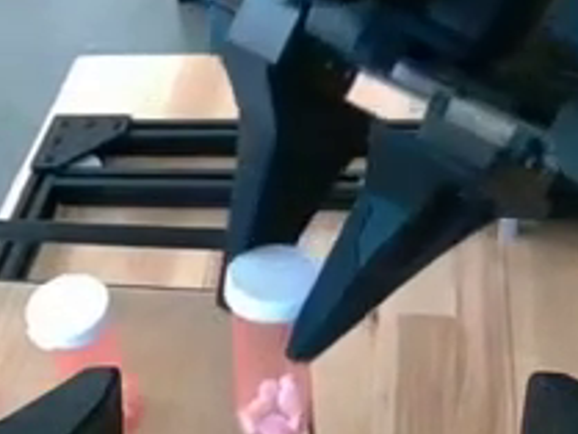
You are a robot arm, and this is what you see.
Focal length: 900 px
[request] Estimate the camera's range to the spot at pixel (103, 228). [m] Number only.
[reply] 0.566
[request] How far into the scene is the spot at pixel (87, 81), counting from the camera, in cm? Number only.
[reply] 74.6
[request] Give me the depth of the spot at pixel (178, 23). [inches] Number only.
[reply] 95.5
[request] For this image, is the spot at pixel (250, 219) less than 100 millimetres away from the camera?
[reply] No.
